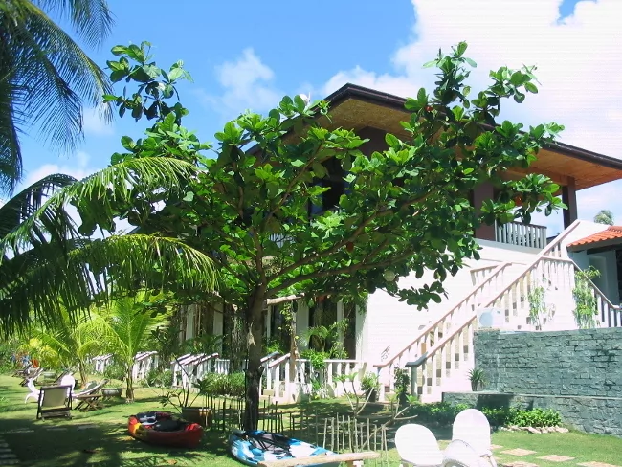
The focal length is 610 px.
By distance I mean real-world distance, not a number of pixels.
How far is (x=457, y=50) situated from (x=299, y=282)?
5370 millimetres

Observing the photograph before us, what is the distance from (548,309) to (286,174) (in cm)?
913

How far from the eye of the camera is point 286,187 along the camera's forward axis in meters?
7.98

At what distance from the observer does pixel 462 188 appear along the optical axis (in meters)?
7.66

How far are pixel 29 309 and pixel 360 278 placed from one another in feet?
17.7

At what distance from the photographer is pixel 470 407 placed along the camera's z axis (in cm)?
1116

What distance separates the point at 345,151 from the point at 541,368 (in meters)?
6.65

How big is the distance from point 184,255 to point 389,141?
2983 millimetres

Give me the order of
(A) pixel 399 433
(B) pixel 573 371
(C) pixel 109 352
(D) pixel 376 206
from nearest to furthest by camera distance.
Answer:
(A) pixel 399 433
(D) pixel 376 206
(B) pixel 573 371
(C) pixel 109 352

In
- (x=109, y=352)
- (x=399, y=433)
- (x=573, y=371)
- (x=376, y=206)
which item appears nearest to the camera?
(x=399, y=433)

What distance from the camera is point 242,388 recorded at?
15.9m

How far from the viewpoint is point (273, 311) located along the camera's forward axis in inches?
786

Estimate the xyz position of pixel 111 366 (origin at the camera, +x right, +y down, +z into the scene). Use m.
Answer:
(-7.68, 5.14, 23.50)

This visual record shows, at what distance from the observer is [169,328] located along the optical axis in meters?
16.2

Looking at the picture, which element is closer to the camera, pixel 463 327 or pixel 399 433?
pixel 399 433

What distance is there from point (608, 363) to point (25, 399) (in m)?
14.9

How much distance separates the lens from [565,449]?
8820 mm

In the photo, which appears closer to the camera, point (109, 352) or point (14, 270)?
point (14, 270)

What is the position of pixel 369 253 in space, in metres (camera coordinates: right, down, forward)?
(0.90, 0.30, 9.38)

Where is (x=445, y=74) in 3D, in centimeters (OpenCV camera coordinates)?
(161, -191, 730)

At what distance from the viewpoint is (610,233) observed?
1845cm

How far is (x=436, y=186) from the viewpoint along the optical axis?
25.4 feet

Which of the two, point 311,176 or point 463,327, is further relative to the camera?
point 463,327
